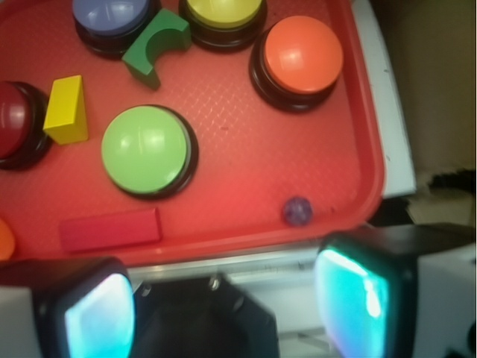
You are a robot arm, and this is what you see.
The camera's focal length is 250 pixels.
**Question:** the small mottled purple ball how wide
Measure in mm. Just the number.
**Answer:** 26

